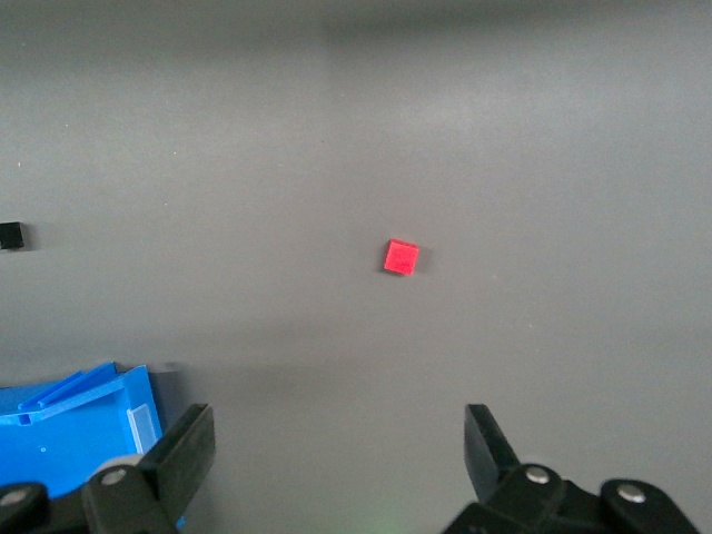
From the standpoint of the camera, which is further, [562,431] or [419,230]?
[562,431]

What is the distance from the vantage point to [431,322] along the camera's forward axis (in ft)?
1.950

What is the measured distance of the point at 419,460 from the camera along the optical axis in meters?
0.635

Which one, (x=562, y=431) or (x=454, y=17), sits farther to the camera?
(x=562, y=431)

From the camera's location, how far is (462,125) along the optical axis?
543 mm

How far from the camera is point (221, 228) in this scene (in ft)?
1.909

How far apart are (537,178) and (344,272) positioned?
280 millimetres

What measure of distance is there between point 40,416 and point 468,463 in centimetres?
52.0

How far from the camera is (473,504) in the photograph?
0.287ft

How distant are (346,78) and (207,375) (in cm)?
45.2

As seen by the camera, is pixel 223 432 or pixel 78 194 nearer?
pixel 78 194

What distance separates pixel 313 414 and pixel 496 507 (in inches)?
22.46

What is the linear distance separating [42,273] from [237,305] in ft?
0.929

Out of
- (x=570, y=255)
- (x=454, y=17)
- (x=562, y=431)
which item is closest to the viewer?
(x=454, y=17)

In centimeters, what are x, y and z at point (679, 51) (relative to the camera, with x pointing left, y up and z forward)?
(-38.7, 26.2, 51.6)

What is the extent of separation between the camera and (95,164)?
22.56 inches

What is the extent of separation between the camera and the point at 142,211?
1.911 feet

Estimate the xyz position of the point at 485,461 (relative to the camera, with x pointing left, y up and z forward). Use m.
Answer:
(-0.036, -0.054, 0.121)

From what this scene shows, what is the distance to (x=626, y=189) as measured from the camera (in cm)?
54.9

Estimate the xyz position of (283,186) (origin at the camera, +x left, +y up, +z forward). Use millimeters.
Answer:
(100, 109, 568)

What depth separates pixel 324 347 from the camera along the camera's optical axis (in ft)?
1.995

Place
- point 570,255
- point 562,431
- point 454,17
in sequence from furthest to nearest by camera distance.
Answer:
point 562,431, point 570,255, point 454,17

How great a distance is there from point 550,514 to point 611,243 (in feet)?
1.838
